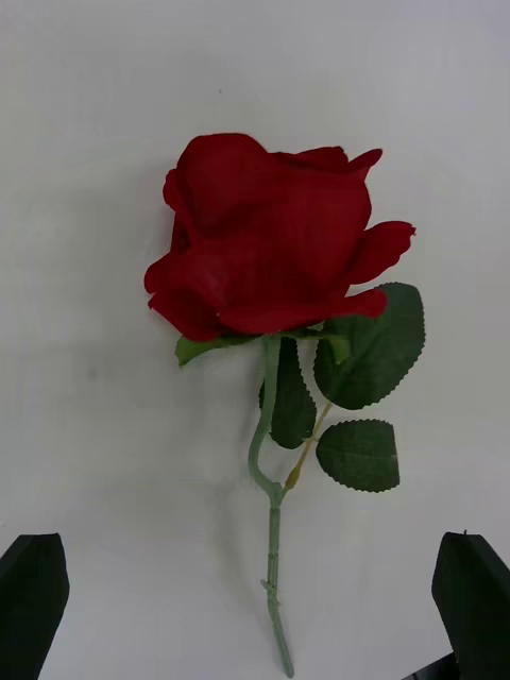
**Question:** how far the spot at [226, 523] from the spot at [56, 171]
(A) 34.8 centimetres
(B) 17.7 centimetres
**Answer:** B

**Question:** how far the spot at [303, 515] from the spot at [116, 270]
(A) 11.8 centimetres
(B) 16.9 centimetres
**Answer:** B

**Question:** how far the spot at [30, 53] from the spot at [490, 469]
(A) 35.4 centimetres
(B) 20.8 centimetres
**Answer:** A

**Question:** distance camera the spot at [226, 523]
(A) 21.5 centimetres
(B) 14.5 centimetres
**Answer:** A

